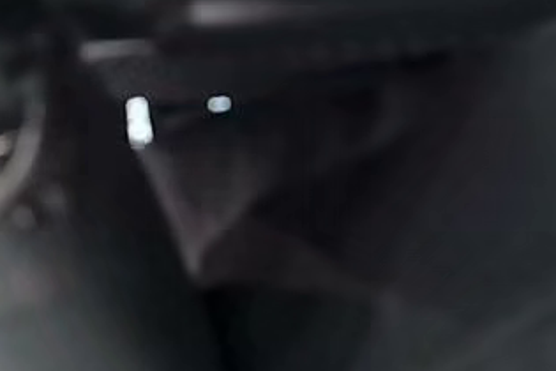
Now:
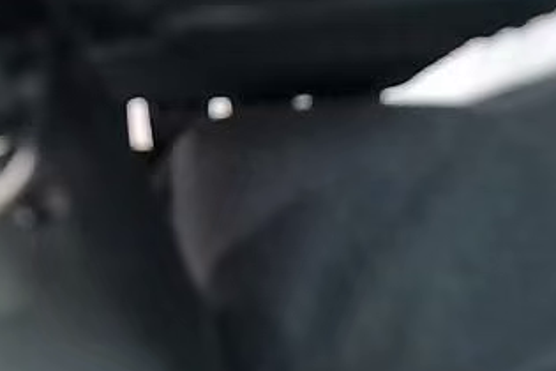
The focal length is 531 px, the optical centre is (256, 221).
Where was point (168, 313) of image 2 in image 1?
on the gripper
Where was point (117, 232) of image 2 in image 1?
on the gripper
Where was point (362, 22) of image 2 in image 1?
on the gripper
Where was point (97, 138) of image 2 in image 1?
on the gripper
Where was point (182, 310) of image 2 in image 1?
on the gripper
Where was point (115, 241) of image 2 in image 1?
on the gripper
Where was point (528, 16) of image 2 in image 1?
on the gripper
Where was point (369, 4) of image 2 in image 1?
on the gripper
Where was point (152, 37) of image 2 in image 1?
on the gripper
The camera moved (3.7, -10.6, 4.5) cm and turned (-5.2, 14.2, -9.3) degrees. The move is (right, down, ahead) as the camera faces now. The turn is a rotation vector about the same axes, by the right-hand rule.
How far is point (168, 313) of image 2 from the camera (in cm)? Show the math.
In image 1: it moves with the camera, so can't triangulate
Depth ≈ 7.0 cm
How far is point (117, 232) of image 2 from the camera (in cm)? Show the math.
In image 1: it moves with the camera, so can't triangulate
Depth ≈ 6.3 cm
